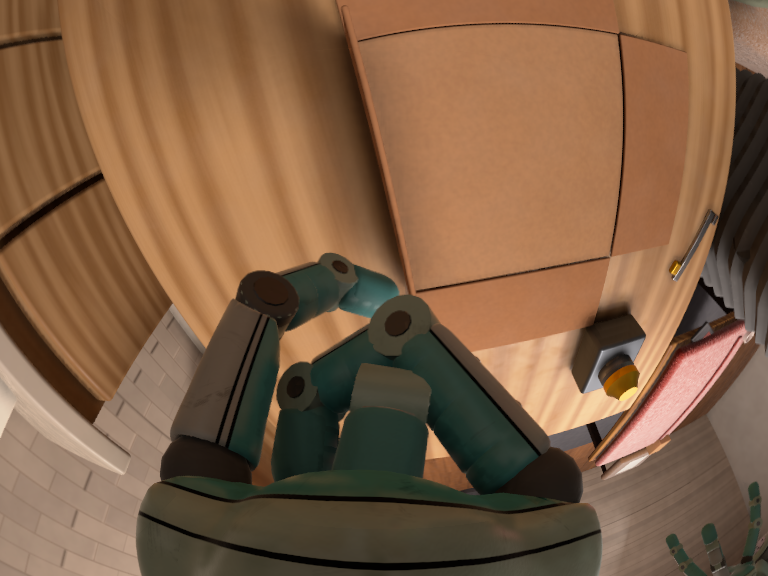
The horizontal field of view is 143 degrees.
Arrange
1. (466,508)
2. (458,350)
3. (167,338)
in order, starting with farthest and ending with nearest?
(167,338)
(458,350)
(466,508)

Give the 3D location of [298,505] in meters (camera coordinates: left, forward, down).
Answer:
(0.008, 0.024, 0.021)

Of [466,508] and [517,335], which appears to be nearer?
[466,508]

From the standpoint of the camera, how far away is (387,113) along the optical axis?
19.6 cm

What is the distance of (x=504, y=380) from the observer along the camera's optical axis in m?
0.386

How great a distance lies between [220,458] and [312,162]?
21.9 centimetres

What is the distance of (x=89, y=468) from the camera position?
0.552m

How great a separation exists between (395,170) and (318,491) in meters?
0.225

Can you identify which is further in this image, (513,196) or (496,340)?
(496,340)

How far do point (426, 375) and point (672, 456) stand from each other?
545.2 centimetres

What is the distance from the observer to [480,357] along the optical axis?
355mm

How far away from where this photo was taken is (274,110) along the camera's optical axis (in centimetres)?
19.4

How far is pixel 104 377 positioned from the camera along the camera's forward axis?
379 millimetres

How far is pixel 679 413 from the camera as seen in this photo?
1155 millimetres

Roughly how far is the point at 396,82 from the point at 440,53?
39mm

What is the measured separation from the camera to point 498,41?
15.8 centimetres

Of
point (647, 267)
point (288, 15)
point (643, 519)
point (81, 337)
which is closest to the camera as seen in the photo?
point (288, 15)

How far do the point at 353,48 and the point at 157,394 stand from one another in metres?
1.405

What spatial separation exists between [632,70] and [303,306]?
0.994 ft

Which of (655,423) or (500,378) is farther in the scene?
(655,423)

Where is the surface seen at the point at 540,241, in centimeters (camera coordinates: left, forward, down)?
(-14.4, 25.6, -4.3)

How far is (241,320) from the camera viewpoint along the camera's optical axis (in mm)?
68

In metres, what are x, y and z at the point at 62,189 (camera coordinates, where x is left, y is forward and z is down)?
(0.584, 0.315, -0.179)
